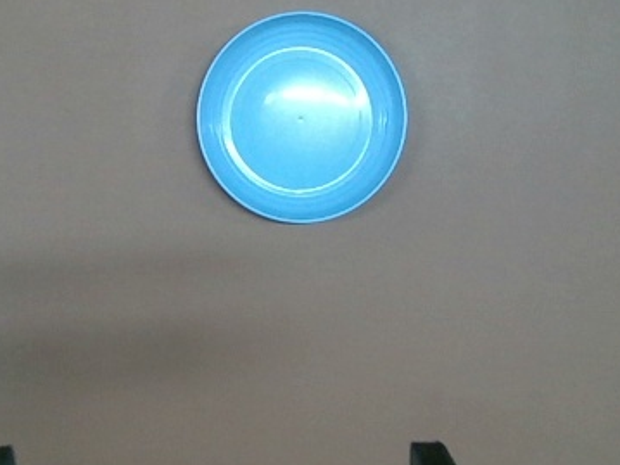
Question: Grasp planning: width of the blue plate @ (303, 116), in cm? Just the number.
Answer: 19.7

